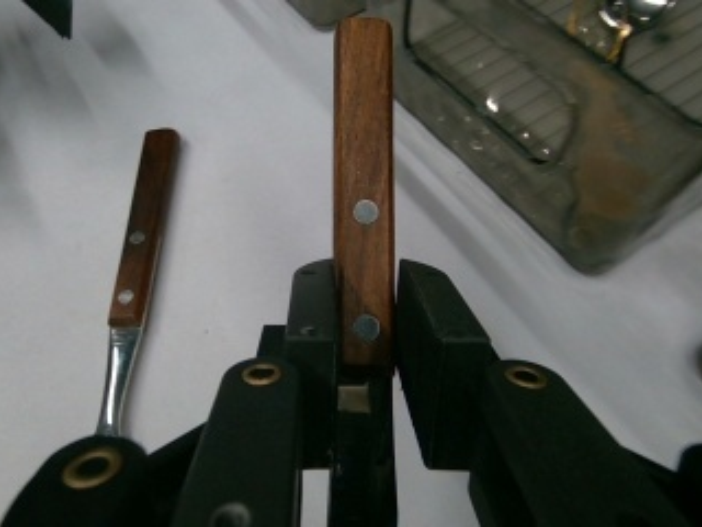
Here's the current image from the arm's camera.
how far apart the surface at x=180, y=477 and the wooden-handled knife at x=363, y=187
0.061 metres

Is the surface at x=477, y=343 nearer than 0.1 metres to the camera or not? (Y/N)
Y

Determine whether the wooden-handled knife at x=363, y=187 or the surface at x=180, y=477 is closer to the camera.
The surface at x=180, y=477

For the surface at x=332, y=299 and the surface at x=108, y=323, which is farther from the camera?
The surface at x=108, y=323

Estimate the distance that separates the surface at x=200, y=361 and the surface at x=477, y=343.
0.128 metres

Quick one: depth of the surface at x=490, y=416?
0.066 metres

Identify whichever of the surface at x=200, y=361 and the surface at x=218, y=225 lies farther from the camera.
The surface at x=218, y=225

